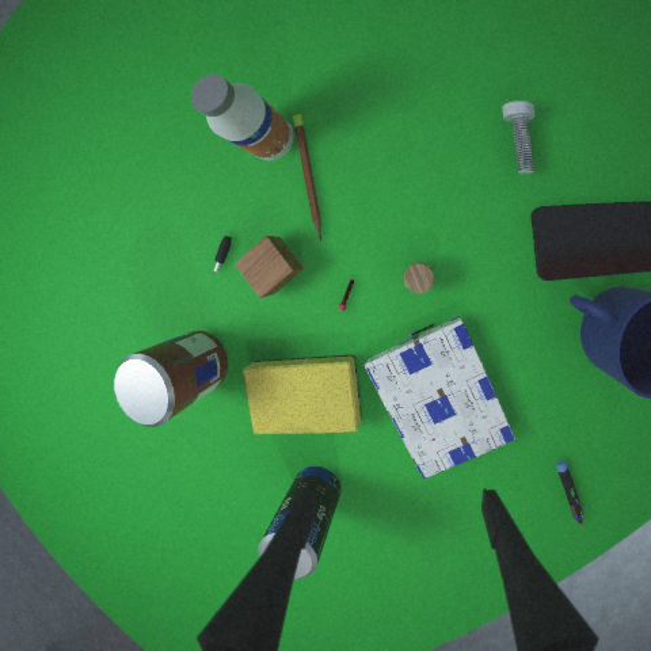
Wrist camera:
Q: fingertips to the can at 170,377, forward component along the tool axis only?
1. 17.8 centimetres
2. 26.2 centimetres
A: 1. 17.8 centimetres
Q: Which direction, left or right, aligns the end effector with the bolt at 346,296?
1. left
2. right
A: 1. left
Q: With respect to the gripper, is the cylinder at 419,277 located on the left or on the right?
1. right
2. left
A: 1. right
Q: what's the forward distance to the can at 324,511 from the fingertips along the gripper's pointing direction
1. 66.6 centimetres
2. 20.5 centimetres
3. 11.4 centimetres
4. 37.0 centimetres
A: 2. 20.5 centimetres
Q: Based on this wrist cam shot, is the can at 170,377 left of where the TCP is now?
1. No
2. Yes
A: 2. Yes
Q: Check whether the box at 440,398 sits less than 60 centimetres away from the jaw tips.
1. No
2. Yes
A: 2. Yes
